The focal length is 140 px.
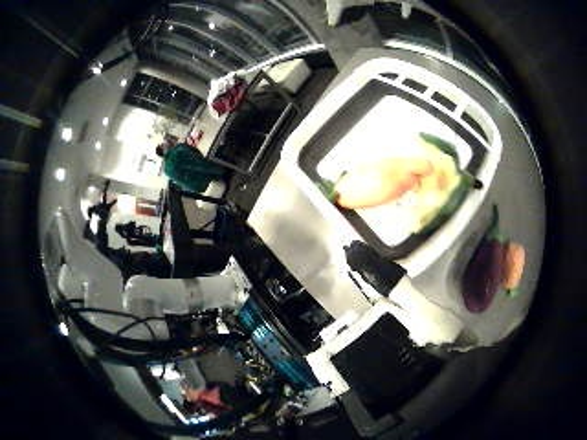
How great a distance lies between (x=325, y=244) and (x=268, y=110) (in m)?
2.100

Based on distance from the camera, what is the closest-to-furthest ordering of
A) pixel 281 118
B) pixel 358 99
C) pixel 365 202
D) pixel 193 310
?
pixel 365 202 → pixel 358 99 → pixel 193 310 → pixel 281 118

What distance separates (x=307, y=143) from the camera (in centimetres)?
27.9

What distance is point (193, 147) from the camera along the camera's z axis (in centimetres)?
139.4

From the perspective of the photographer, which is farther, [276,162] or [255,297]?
[276,162]

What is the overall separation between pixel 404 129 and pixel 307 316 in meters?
0.864

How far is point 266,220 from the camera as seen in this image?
1.475 ft

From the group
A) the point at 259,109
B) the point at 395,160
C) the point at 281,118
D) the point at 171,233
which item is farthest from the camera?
the point at 259,109

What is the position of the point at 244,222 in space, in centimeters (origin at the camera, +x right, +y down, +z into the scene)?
(-44.4, 5.4, 127.3)

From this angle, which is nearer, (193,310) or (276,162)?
(193,310)

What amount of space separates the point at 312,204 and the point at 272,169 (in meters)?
1.263

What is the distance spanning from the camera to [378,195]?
0.152m

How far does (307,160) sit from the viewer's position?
1.033ft

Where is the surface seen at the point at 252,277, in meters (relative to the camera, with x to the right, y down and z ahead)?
(-0.122, 0.189, 0.398)

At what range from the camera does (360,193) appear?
170 millimetres

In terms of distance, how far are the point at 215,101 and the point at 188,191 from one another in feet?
2.719

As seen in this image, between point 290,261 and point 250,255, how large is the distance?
0.435 metres

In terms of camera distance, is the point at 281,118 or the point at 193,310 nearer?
the point at 193,310

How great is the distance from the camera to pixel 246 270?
41.3 cm

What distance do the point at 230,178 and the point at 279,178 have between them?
1852 mm

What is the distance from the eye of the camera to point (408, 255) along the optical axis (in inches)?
5.58

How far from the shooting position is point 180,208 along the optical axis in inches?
29.03

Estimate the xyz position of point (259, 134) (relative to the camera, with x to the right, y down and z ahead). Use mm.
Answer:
(-393, -1014, 1515)
